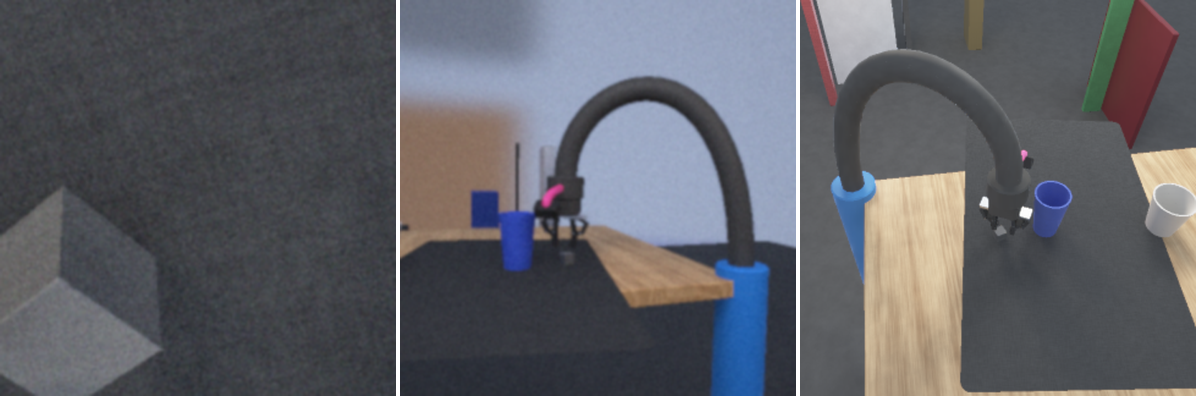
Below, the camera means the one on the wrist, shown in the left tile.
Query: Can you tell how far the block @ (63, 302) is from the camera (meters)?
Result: Close to 0.121 m.
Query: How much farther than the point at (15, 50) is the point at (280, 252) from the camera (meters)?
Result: My estimate is 0.028 m.
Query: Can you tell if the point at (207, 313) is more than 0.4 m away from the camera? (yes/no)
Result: no
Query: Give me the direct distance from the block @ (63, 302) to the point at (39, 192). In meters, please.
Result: Around 0.021 m.
